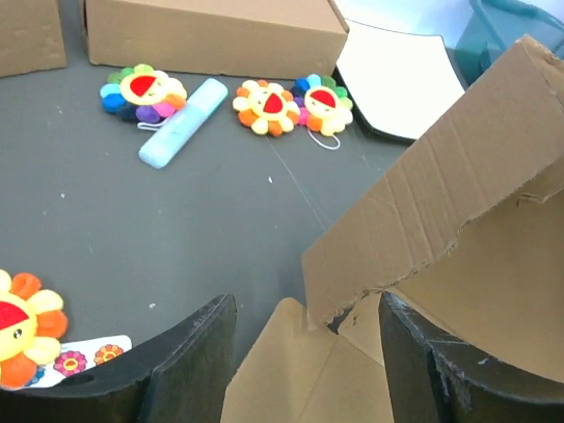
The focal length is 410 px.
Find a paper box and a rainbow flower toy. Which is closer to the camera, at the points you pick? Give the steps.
Paper box: at (267, 38), depth ≈ 40.7 cm
Rainbow flower toy: at (139, 94), depth ≈ 34.4 cm
Depths: 34.4 < 40.7
Closer: rainbow flower toy
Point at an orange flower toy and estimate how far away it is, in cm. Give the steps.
Location: (267, 108)
Edges: (232, 105), (298, 110)
Apparent span = √((298 - 232)² + (110 - 105)²) = 66 px
Real span ≈ 6.7 cm
Depth = focal length · real span / apparent span = 410 · 6.7 / 66 = 41.6 cm
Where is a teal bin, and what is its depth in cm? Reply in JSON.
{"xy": [486, 42], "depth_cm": 58.9}
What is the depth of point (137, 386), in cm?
6.8
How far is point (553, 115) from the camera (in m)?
0.151
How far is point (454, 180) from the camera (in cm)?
18.5
